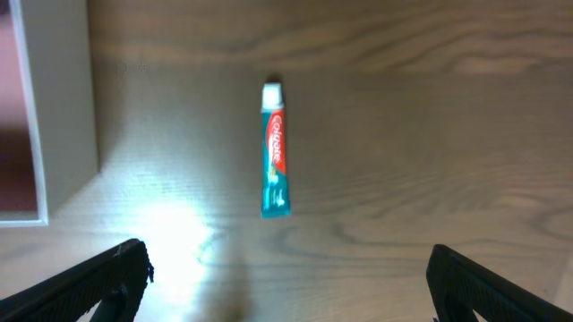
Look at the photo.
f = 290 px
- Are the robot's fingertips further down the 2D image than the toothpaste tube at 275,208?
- Yes
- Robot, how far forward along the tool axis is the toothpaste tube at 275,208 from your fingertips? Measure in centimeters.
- 20.1 cm
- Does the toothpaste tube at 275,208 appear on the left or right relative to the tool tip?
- Left
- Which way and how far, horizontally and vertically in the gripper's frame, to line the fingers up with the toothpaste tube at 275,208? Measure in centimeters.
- 1.1 cm left / 11.4 cm down
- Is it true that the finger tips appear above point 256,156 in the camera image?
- No
